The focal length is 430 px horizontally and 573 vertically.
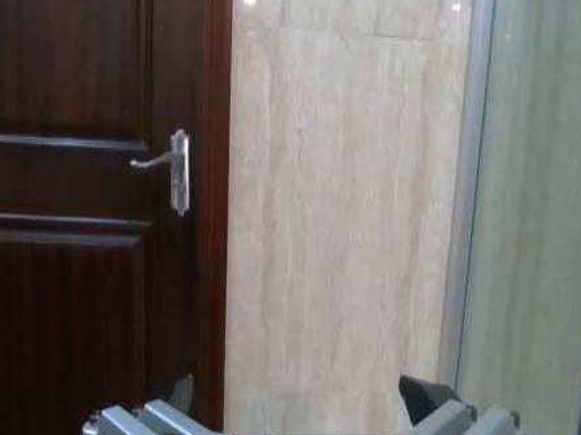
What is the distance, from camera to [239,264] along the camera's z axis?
3.105 feet

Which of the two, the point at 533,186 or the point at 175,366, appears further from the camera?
the point at 175,366

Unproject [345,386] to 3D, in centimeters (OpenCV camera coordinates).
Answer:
(12.9, 29.6, 99.6)

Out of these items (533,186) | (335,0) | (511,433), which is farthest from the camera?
(335,0)

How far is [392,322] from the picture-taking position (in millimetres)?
996

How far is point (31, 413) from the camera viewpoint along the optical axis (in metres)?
1.034

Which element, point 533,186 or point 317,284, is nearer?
point 533,186

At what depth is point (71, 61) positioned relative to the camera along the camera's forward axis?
38.21 inches

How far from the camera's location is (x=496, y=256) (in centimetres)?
86.7

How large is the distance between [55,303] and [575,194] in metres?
1.077

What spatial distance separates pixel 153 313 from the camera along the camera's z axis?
3.403ft

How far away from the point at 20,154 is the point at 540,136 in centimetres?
107.8

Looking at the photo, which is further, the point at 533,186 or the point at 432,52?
the point at 432,52

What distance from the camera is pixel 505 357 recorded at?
0.815 metres

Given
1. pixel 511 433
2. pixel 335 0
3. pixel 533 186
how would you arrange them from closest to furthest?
pixel 511 433, pixel 533 186, pixel 335 0

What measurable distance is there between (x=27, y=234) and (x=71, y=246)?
0.338 ft

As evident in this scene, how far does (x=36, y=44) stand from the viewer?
96.0 cm

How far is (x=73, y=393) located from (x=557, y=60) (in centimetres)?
115.5

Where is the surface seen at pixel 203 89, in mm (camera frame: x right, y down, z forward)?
(-182, -199, 903)

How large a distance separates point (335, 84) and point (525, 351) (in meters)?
0.533

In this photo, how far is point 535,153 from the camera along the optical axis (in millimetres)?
776

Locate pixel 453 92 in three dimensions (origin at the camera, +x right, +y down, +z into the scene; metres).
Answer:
(0.356, -0.204, 0.962)

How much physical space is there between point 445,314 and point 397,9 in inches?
20.28
